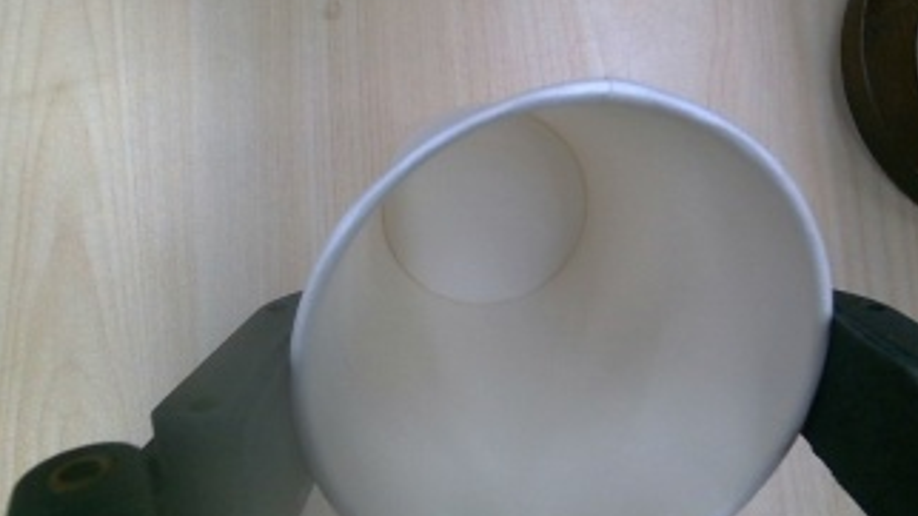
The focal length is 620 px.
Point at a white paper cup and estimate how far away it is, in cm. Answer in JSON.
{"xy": [554, 372], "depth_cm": 13.0}
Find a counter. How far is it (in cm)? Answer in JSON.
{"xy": [78, 115], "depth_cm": 17.7}
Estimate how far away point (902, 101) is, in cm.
17.2
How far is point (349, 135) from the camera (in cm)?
17.9
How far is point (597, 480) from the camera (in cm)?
10.0
